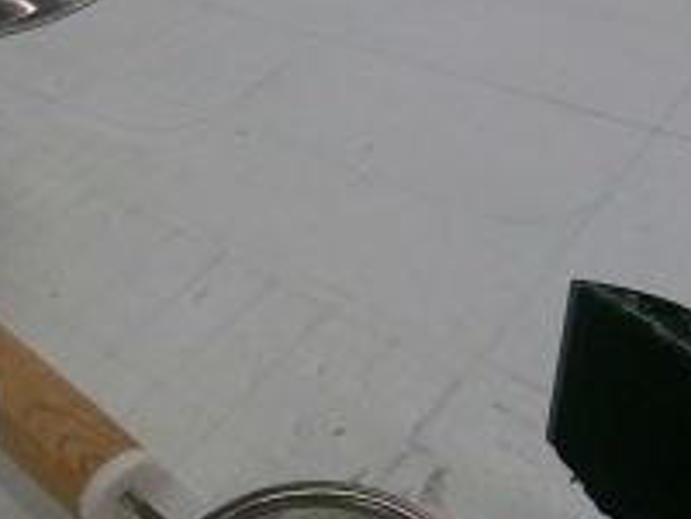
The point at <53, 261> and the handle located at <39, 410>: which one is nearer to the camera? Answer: The handle located at <39, 410>.
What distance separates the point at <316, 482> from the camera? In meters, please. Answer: 0.161 meters.
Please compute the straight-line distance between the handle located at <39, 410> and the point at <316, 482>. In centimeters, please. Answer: 6.3 centimeters.
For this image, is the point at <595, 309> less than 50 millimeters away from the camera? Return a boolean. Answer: False
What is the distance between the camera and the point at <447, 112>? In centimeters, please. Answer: 28.2 centimeters.
